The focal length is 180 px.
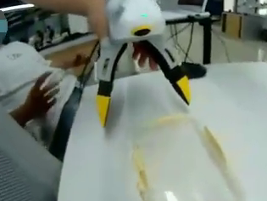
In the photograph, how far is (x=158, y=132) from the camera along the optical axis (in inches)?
10.98

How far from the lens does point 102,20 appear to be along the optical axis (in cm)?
27.1

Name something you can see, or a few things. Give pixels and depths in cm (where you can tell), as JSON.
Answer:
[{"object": "container", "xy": [185, 187], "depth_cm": 18.3}, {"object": "seated person", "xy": [10, 68]}]

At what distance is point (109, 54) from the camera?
0.268 meters

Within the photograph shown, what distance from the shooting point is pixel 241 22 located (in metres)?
3.598

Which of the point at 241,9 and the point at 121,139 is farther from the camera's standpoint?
the point at 241,9

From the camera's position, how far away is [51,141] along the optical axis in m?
0.643

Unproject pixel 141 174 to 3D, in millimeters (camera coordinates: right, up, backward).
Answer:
(7, -93, -214)

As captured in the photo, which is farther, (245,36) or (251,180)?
(245,36)

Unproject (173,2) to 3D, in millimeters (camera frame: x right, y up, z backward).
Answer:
(842, 2604, -4145)

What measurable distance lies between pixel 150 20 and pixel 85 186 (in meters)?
0.225

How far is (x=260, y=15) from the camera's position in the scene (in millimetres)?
3350

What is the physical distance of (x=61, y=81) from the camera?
2.491 ft

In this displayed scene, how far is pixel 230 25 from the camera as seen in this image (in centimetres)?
392.9

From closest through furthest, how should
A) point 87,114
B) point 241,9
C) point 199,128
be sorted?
point 199,128 < point 87,114 < point 241,9

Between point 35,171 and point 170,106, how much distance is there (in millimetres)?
261

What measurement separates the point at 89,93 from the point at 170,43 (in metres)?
0.255

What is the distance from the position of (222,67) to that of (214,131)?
0.300 metres
